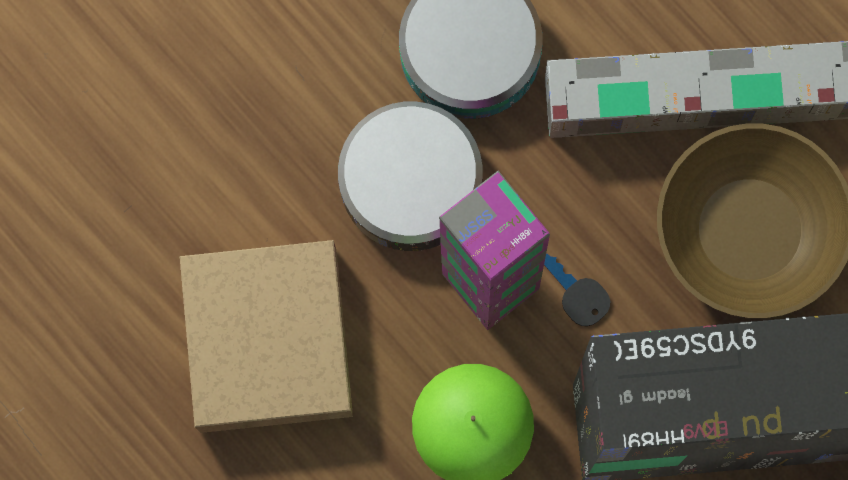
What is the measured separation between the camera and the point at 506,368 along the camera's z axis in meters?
1.47

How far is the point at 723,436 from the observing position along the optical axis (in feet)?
4.07

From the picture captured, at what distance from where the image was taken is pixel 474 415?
1396 millimetres

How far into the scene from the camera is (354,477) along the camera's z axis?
1.46 meters

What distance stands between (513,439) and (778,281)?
192mm

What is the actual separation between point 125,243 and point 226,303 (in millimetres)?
84

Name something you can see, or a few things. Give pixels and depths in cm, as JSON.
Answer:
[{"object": "box", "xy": [492, 249], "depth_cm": 128.4}, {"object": "bowl", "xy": [754, 220], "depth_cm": 147.4}]

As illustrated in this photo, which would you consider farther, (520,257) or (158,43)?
(158,43)

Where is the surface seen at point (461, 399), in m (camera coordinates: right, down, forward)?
(0.021, 0.090, 1.400)

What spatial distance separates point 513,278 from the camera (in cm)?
134.1

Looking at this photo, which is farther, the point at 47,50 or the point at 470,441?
the point at 47,50

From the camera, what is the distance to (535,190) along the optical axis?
1484 mm

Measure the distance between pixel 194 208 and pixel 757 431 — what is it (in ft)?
1.34

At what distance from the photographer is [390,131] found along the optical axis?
145.5cm

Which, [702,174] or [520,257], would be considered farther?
[702,174]

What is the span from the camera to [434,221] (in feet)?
4.74

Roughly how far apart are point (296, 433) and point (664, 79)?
0.30 meters

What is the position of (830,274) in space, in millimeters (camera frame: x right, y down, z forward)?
(236, 20, 1441)
